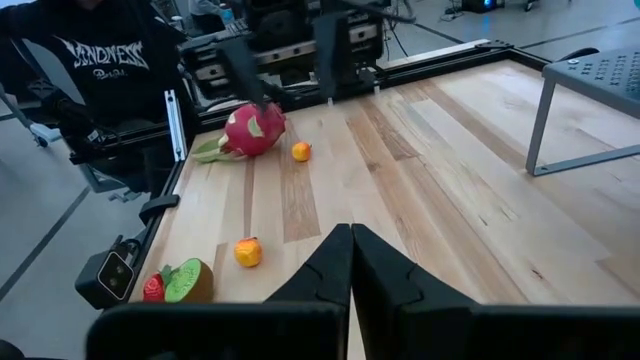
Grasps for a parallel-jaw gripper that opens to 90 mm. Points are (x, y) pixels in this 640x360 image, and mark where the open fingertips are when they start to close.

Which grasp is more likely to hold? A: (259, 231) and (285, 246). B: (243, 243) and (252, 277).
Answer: B

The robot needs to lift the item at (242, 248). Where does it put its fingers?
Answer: [[230, 268], [271, 247]]

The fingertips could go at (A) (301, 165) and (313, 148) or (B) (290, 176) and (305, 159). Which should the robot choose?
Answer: A

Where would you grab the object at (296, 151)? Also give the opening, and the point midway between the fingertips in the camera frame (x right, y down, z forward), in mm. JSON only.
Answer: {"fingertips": [[293, 166], [315, 147]], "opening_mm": 61, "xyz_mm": [-26, -42, 546]}

